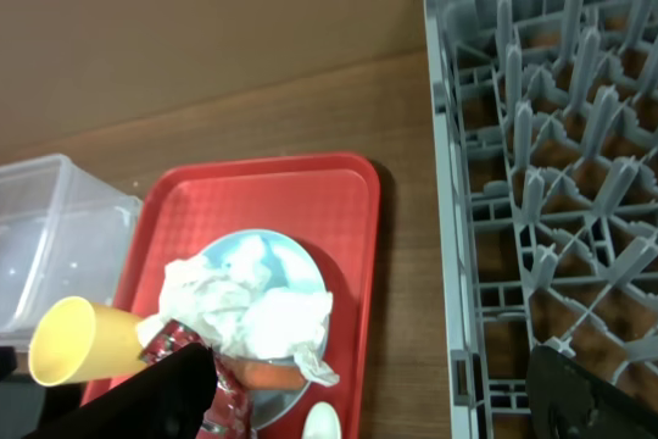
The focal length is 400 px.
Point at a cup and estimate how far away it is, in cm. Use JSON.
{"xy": [99, 343], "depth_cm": 34.3}
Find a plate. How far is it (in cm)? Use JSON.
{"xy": [291, 266], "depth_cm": 38.3}
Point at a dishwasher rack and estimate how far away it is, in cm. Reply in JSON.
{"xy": [597, 105], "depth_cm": 26.4}
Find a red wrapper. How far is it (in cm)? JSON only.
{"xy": [227, 416], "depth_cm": 31.9}
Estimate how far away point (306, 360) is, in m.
0.308
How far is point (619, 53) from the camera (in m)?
0.342
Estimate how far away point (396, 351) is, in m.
0.331
